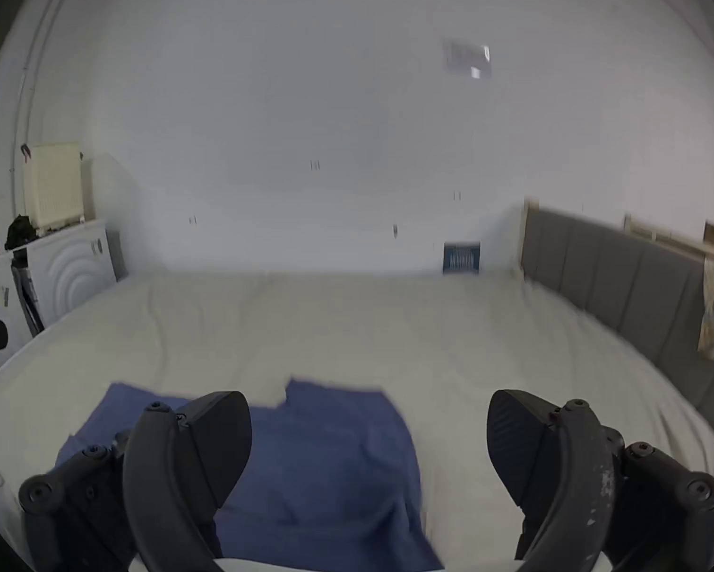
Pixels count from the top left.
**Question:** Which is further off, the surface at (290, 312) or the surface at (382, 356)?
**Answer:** surface at (290, 312)

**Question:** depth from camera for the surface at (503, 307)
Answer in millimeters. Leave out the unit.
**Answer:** 772

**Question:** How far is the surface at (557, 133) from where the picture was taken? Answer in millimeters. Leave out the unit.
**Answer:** 910

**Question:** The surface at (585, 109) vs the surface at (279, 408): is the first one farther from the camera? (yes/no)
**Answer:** yes

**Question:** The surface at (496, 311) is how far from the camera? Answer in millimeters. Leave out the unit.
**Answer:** 757

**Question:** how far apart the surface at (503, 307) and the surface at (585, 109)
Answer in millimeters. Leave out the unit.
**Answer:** 1211

